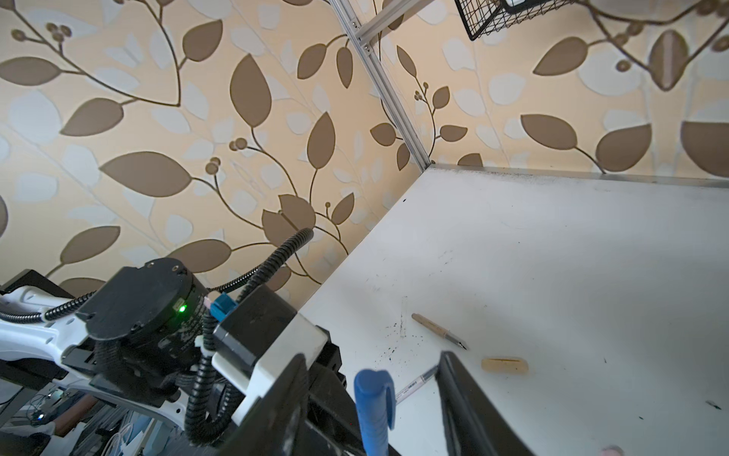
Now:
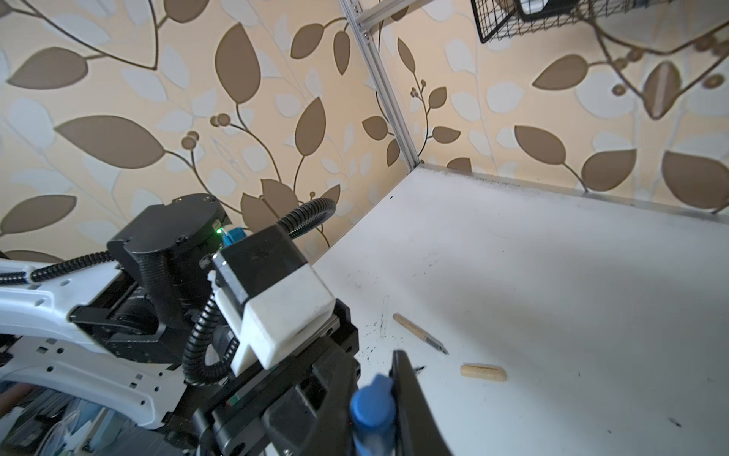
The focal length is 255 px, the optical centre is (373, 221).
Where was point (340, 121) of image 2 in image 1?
[348, 132]
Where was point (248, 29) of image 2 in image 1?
[257, 58]
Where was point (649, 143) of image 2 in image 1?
[664, 115]
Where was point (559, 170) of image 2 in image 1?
[572, 154]
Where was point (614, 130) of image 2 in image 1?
[624, 107]
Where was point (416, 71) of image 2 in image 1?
[418, 75]
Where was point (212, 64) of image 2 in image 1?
[227, 94]
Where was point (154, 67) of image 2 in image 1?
[178, 104]
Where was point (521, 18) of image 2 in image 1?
[507, 11]
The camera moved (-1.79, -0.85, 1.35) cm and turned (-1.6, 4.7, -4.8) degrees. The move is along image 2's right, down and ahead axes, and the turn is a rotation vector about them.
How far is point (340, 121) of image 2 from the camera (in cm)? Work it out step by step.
Same point in image 1: (348, 132)
Lens distortion: small
With the camera's turn undone = (348, 132) rotated by (1.6, -4.7, 4.8) degrees = (334, 120)
Parallax in x = 334 - 340 = -6 px, too small to triangulate
Depth by eye ≈ 76.0 cm
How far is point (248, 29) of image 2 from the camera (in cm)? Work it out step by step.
Same point in image 1: (257, 58)
Lens distortion: small, but non-square pixels can throw off triangulation
Depth by eye ≈ 58.4 cm
